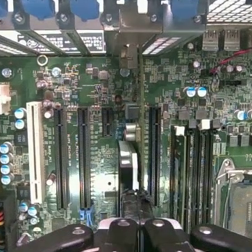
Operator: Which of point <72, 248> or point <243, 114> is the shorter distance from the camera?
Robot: Point <72, 248>
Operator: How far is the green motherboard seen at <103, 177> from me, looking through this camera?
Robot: 9.7 inches
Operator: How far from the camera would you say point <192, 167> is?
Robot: 9.7 inches
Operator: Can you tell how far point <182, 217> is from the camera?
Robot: 10.0 inches
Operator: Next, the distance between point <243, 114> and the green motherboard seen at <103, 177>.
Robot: 5.3 inches
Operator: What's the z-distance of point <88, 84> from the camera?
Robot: 9.2 inches
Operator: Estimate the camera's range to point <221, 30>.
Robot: 8.6 inches
